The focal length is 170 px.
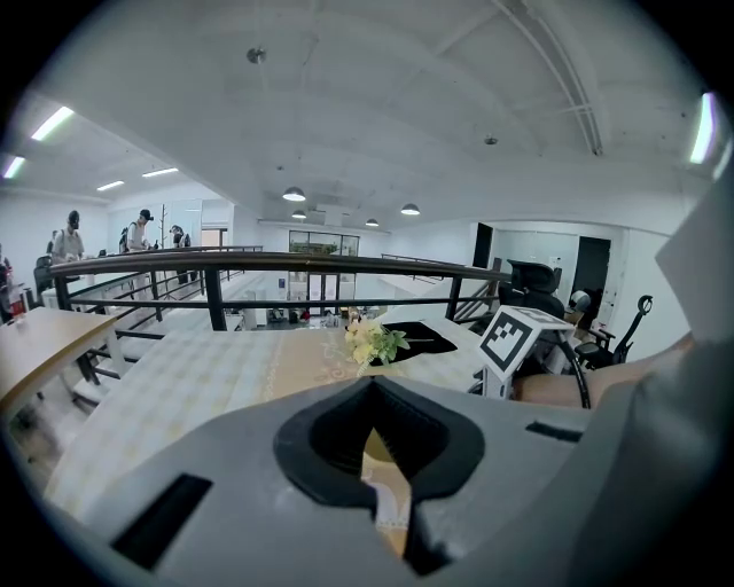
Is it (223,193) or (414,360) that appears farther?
(223,193)

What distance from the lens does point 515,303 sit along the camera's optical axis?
0.855 m

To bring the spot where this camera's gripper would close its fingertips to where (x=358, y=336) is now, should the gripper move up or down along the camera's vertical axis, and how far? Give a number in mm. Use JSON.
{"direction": "down", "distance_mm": 76}

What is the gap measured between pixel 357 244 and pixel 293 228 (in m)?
2.586

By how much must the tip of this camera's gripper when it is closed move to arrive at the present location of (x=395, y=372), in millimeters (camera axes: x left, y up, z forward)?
(-58, -156, 317)

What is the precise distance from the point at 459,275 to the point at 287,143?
4207mm

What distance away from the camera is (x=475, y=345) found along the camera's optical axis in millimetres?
594

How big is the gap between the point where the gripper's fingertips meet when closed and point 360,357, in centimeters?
35.5

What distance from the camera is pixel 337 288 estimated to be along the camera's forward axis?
7.511 m

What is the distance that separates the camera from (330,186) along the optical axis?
4755mm

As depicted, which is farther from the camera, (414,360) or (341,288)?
(341,288)

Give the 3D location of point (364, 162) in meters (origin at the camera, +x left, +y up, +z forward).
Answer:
(0.136, 3.212, 3.697)

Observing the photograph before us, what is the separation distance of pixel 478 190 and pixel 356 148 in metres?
3.272

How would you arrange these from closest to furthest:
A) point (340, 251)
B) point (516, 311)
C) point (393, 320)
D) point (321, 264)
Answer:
point (516, 311), point (321, 264), point (393, 320), point (340, 251)

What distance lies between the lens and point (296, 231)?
6.112 metres

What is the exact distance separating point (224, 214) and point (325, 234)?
3.555m

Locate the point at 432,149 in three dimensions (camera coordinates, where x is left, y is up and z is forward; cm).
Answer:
(-137.7, 311.3, 303.1)

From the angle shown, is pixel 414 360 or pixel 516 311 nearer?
pixel 516 311

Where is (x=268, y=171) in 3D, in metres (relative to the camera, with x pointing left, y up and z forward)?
(2.616, 3.146, 3.603)

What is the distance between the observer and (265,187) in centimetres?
434.8

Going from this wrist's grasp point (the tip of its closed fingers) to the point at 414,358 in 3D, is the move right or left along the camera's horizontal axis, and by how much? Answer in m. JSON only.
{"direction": "right", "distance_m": 0.129}

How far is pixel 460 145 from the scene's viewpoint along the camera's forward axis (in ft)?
8.891

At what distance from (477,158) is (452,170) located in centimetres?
72.7

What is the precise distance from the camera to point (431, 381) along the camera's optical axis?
398 mm

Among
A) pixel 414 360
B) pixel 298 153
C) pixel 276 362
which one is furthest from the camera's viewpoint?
pixel 298 153

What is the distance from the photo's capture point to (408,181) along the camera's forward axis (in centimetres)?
442.0
